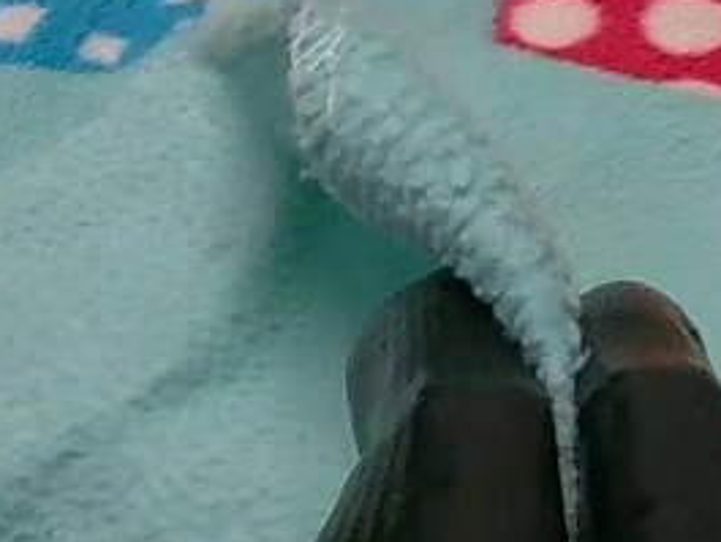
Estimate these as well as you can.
(1) Could you check which is nearer to the camera, point (583, 183) or point (227, 418)? Answer in a sentence.
Solution: It looks like point (227, 418) is nearer.
(2) Identify the one closer to the camera: point (262, 505) or point (559, 385). Tell me briefly.
Solution: Should be point (559, 385).
(3) Depth to point (569, 491), please. Tell me briefly.
Solution: Looks like 7.0 centimeters.
(4) Which has more distance from the camera: point (643, 77) or point (357, 99)? Answer in a sentence.
Solution: My answer is point (643, 77).
(5) Please estimate how far point (559, 385) lies from point (262, 505). Tell me briefly.
Solution: 6.6 centimeters or so.
(6) Give the 3D distance separating point (643, 77) and point (583, 183). Tell me briefly.
Solution: About 3.3 centimeters, straight-line.
(7) What's the distance between point (569, 491) and point (357, 99)? Tell me briefly.
Solution: Estimated: 4.0 centimeters.
